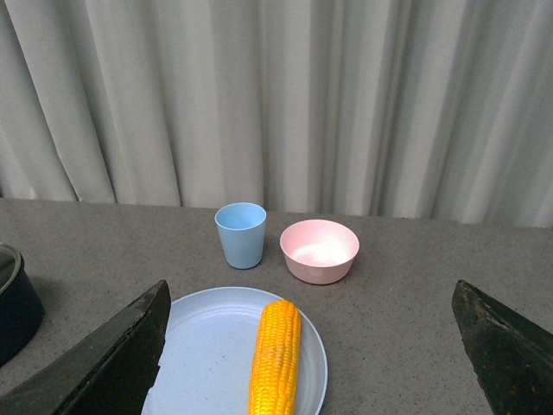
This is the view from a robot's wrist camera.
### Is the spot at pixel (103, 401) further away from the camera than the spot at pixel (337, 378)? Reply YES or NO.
NO

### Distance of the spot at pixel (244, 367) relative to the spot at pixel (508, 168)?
57.4 cm

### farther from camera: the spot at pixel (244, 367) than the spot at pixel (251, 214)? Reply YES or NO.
NO

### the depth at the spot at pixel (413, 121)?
60.0 cm

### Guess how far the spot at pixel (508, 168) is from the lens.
62.1 cm

